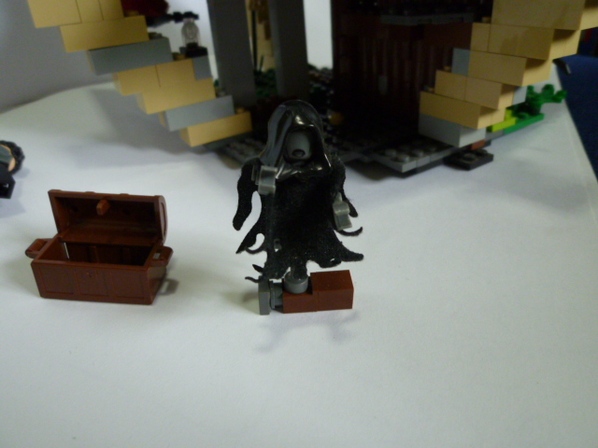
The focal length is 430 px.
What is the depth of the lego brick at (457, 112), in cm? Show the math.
Edge pixels: (419, 100), (503, 119)
Real size ≈ 3.7 cm
Size in the image = √((503 − 419)² + (119 − 100)²) = 86 px
Depth = focal length × real size / size in the image = 430 × 3.7 / 86 = 18.5 cm
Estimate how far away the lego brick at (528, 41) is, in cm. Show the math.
Edge pixels: (489, 39), (577, 46)
Real size ≈ 3.1 cm
Size in the image = √((577 − 489)² + (46 − 39)²) = 88 px
Depth = focal length × real size / size in the image = 430 × 3.1 / 88 = 15.1 cm
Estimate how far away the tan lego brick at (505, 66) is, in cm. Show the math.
Edge pixels: (469, 64), (549, 75)
Real size ≈ 3.0 cm
Size in the image = √((549 − 469)² + (75 − 64)²) = 81 px
Depth = focal length × real size / size in the image = 430 × 3.0 / 81 = 15.9 cm
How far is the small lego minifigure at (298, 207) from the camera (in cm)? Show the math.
Edge pixels: (288, 100), (304, 312)
Real size ≈ 5.4 cm
Size in the image = √((304 − 288)² + (312 − 100)²) = 213 px
Depth = focal length × real size / size in the image = 430 × 5.4 / 213 = 10.9 cm
